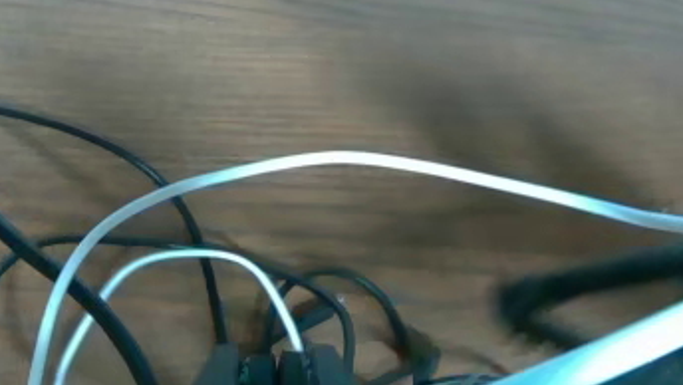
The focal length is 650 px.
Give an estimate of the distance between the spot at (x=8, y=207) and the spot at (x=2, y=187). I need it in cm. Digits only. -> 1.1
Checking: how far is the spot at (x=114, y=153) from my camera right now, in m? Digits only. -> 0.328
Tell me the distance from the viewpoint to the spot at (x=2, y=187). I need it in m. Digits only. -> 0.298
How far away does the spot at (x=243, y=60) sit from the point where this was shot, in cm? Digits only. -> 38.7
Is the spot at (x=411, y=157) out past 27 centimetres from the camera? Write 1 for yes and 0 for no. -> 1
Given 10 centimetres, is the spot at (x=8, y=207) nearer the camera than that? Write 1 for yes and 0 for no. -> 0
